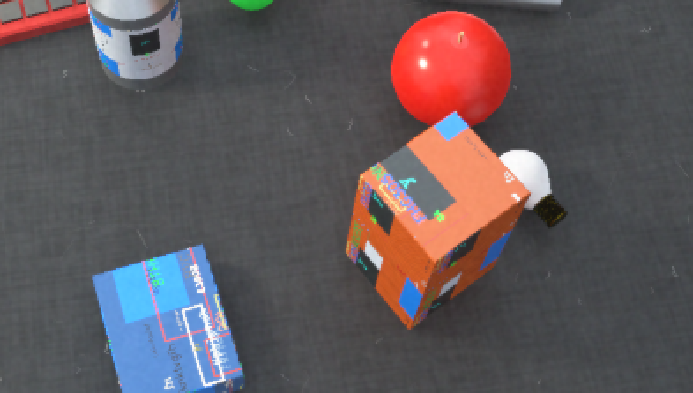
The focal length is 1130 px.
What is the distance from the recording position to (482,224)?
2.137 ft

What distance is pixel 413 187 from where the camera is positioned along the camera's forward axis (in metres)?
0.658

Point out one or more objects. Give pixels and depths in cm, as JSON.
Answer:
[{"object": "bottle", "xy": [134, 11], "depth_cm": 72.4}, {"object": "bulb", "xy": [536, 184], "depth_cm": 76.4}]

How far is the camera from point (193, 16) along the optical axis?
0.839 metres

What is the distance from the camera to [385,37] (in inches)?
33.20

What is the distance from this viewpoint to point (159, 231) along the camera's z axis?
2.510 ft

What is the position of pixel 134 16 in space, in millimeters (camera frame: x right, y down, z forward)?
(-139, -118, 726)

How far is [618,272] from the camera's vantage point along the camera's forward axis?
2.552 ft

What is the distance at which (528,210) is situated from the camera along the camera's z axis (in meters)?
0.792

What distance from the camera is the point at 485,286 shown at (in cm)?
76.6
